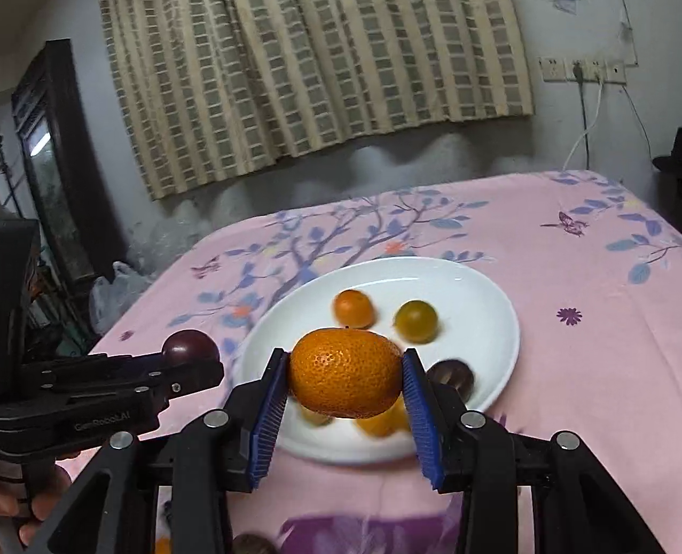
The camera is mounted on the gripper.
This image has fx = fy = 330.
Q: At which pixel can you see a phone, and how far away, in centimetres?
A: I can't find the phone in this picture.
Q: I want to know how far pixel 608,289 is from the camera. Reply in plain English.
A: About 26.0 centimetres from the camera.
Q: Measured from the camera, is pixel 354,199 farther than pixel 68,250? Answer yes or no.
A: no
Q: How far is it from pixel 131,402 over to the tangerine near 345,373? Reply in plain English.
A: Roughly 9.1 centimetres.
